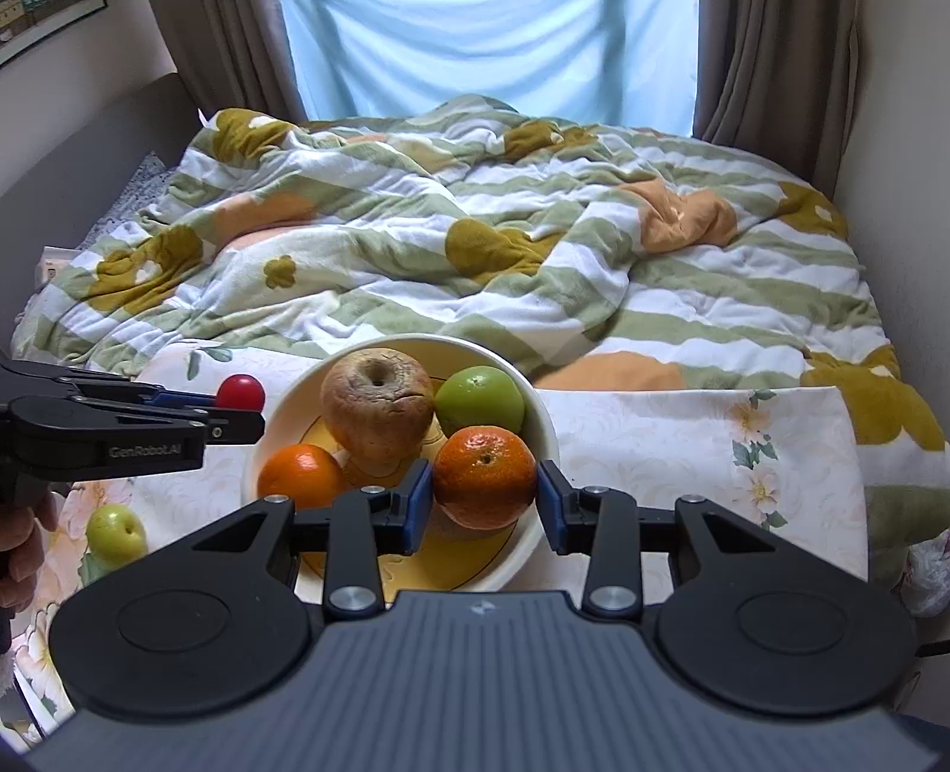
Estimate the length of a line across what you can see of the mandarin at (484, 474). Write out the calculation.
Actual size ≈ 3.3 cm
Endpoints: (484, 426), (484, 530)
Size in the image = 530 − 426 = 104 px
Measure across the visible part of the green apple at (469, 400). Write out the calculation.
Actual size ≈ 5.1 cm
Endpoints: (434, 401), (523, 399)
Size in the image = √((523 − 434)² + (401 − 399)²) = 89 px
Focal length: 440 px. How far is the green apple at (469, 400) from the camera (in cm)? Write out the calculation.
Depth = focal length × actual size / size in the image = 440 × 5.1 / 89 = 25.2 cm
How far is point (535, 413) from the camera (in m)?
0.26
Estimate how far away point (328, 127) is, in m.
1.10
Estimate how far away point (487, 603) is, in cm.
5.7
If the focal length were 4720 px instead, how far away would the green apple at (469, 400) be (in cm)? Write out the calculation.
Depth = focal length × actual size / size in the image = 4720 × 5.1 / 89 = 270.5 cm
